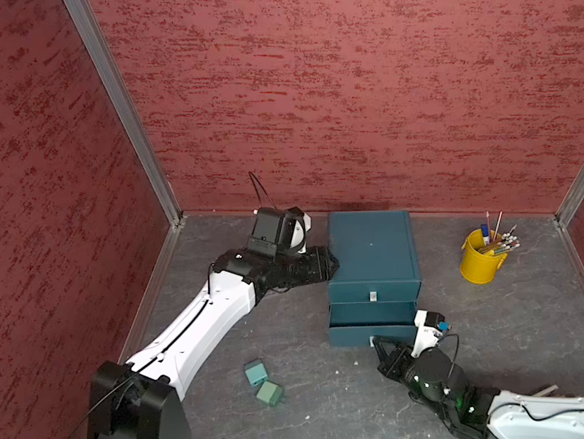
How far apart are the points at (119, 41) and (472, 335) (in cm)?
103.8
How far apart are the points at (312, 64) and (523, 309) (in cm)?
78.2
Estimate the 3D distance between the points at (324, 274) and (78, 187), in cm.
54.3
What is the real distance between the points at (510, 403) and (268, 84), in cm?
82.5
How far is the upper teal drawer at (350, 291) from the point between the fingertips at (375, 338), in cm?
10.7
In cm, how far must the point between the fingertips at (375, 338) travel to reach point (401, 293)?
10.5
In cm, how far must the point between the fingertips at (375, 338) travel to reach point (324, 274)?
18.1
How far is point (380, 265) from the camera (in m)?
0.834
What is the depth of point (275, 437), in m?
0.832
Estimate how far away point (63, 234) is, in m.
0.797
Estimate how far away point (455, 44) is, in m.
0.876
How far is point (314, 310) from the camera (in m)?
1.020
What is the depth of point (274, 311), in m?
1.021
